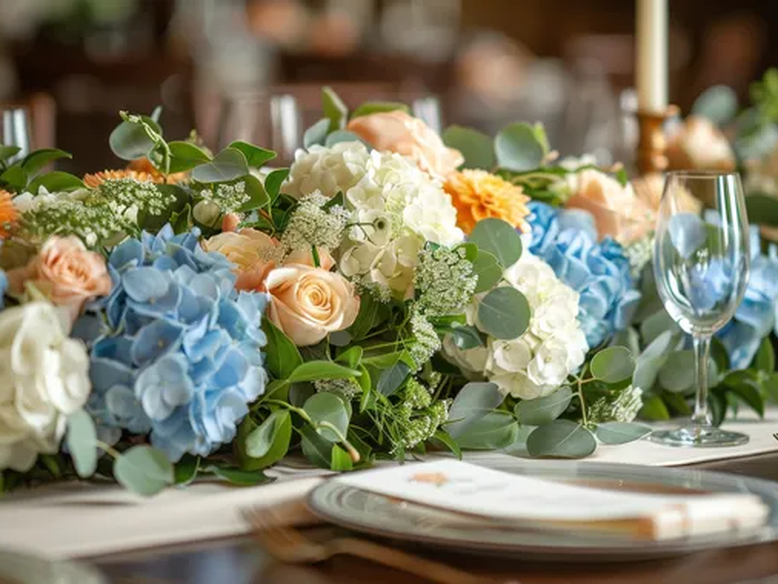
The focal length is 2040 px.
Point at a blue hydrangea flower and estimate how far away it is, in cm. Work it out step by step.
Pixel: (177, 346)
Edge pixels: (168, 226), (180, 454)
Size in the image = √((180 − 168)² + (454 − 226)²) = 228 px
Physical size ≈ 14.1 cm
Depth = focal length × physical size ÷ size in the image = 2040 × 14.1 ÷ 228 = 126.2 cm
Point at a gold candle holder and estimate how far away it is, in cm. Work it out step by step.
Pixel: (652, 140)
Edge pixels: (643, 175), (657, 112)
Size in the image = √((657 − 643)² + (175 − 112)²) = 65 px
Physical size ≈ 5.9 cm
Depth = focal length × physical size ÷ size in the image = 2040 × 5.9 ÷ 65 = 185.2 cm
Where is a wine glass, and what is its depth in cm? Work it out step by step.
Pixel: (703, 278)
Edge pixels: (700, 444), (703, 174)
Size in the image = √((703 − 700)² + (444 − 174)²) = 270 px
Physical size ≈ 18.8 cm
Depth = focal length × physical size ÷ size in the image = 2040 × 18.8 ÷ 270 = 142.0 cm
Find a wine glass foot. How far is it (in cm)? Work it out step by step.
Pixel: (698, 437)
Edge pixels: (649, 437), (749, 438)
Size in the image = √((749 − 649)² + (438 − 437)²) = 100 px
Physical size ≈ 7.1 cm
Depth = focal length × physical size ÷ size in the image = 2040 × 7.1 ÷ 100 = 144.8 cm
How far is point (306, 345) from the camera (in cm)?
135.1
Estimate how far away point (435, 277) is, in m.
1.355
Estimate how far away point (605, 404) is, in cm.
142.4
